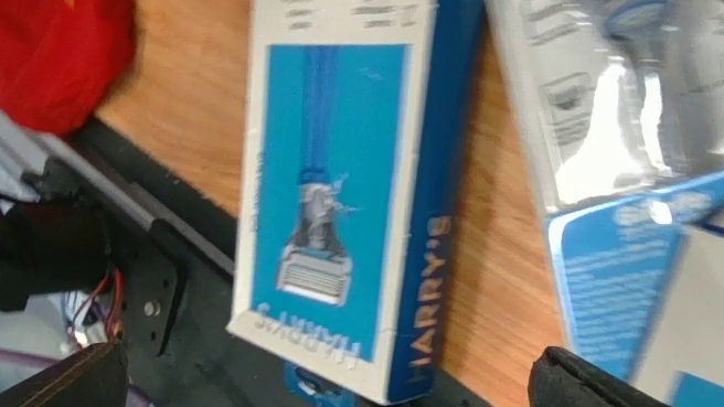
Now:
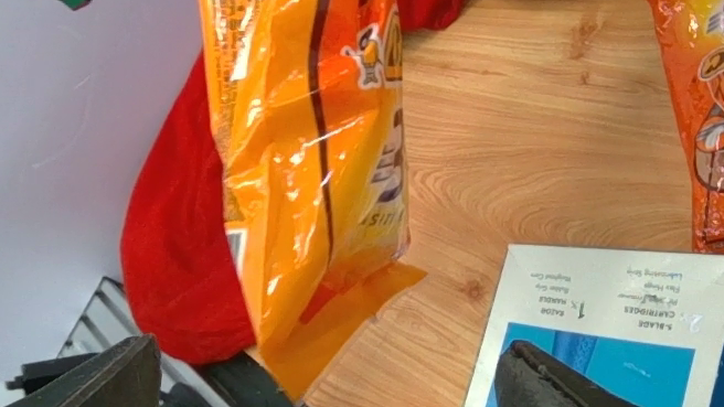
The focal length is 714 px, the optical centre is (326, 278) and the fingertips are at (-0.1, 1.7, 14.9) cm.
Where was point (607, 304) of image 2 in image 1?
[340, 9]
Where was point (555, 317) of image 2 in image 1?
[303, 30]
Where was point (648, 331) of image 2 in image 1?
[375, 31]
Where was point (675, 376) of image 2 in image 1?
[400, 75]
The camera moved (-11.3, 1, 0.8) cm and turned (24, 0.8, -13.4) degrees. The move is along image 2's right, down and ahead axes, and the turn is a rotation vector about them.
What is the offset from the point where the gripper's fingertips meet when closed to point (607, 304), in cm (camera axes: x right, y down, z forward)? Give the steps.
In image 1: (340, 9)
Lens distortion: small
Without the rotation = (340, 9) rotated by (-24, -0.8, 13.4) degrees = (354, 326)
Parallax in x = 354 - 607 = -253 px
Pixels from centre = 354 - 326 = 28 px
Depth = (focal length · move right - pixels from centre · move ahead) / parallax = (714 · (-11.3) - 28 · 0.8) / (-253) = (-8068.2 - 22.4) / (-253) = -8090.6 / (-253) = 32.0 cm
Right of the camera = (x - centre x) · depth / focal length = (607 - 326) · 32.0 / 714 = 12.6 cm
Down from the camera = (y - centre y) · depth / focal length = (304 - 278) · 32.0 / 714 = 1.2 cm
From the fingertips = (right, down, depth) - fingertips = (12.6, 1.2, 32.0) - (-0.1, 1.7, 14.9) = (12.7, -0.5, 17.1) cm
Between the fingers? no
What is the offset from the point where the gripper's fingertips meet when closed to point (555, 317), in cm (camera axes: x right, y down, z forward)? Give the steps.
In image 1: (303, 30)
Lens distortion: small
Without the rotation = (303, 30) rotated by (-24, -0.8, 13.4) degrees = (315, 336)
Parallax in x = 315 - 555 = -240 px
Pixels from centre = 315 - 326 = -11 px
Depth = (focal length · move right - pixels from centre · move ahead) / parallax = (714 · (-11.3) - (-11) · 0.8) / (-240) = (-8068.2 - (-8.8)) / (-240) = -8059.4 / (-240) = 33.6 cm
Right of the camera = (x - centre x) · depth / focal length = (555 - 326) · 33.6 / 714 = 10.8 cm
Down from the camera = (y - centre y) · depth / focal length = (317 - 278) · 33.6 / 714 = 1.8 cm
From the fingertips = (right, down, depth) - fingertips = (10.8, 1.8, 33.6) - (-0.1, 1.7, 14.9) = (10.9, 0.1, 18.7) cm
Between the fingers? no
